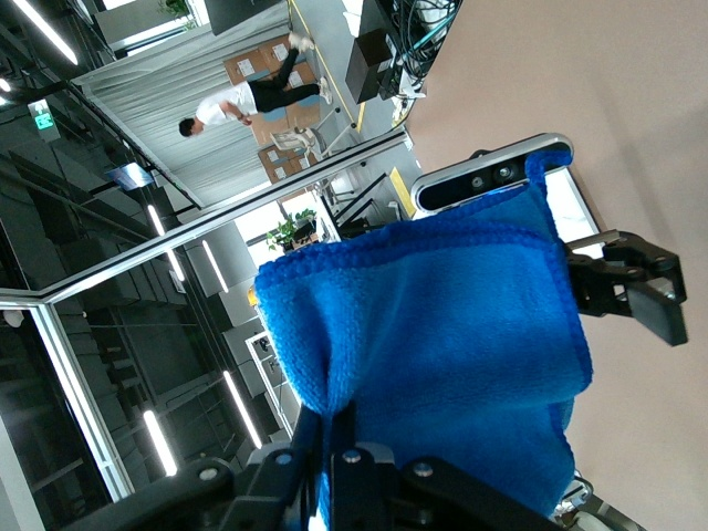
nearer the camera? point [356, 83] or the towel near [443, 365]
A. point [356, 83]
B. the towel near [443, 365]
B
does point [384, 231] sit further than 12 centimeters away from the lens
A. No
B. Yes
B
